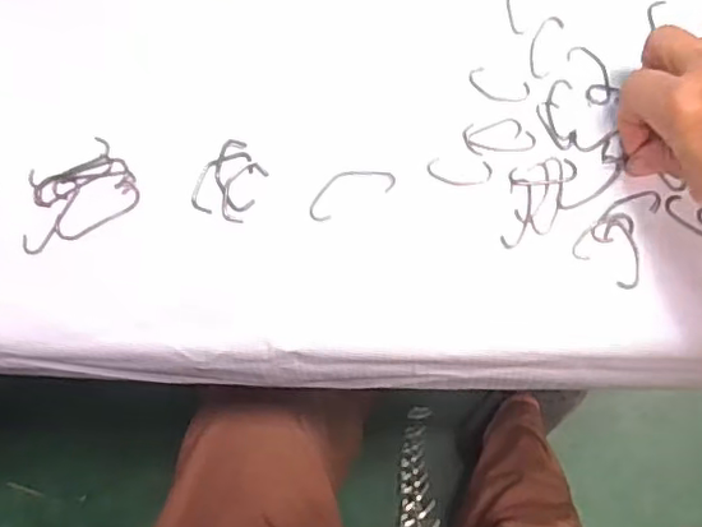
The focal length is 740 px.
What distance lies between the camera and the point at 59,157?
0.388m

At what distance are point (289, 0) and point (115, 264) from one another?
0.539 ft

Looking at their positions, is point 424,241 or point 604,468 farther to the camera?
point 604,468

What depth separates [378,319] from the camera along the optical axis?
36.5 cm

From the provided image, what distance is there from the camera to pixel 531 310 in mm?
356

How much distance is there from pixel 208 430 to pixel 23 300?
0.178m

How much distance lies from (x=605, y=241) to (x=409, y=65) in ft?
0.438

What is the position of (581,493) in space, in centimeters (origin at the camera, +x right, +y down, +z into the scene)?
(33.2, 33.1, 104.9)

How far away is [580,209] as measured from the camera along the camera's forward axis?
361 millimetres

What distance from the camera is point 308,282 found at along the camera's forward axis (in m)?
0.367

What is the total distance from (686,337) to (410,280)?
13.4 centimetres

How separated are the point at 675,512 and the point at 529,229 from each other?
2.926 ft

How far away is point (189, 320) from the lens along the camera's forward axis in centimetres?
36.9

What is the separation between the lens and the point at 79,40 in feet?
1.309

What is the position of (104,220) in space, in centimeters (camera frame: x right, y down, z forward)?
(-12.6, -2.2, 38.3)

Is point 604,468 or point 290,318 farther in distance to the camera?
point 604,468

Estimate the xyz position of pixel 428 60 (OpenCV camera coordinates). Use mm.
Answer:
(40, -104, 382)

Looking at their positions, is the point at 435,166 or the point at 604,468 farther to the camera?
the point at 604,468

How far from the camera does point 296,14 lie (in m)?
0.392

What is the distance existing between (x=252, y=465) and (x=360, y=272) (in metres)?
0.201

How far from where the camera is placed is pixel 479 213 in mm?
365
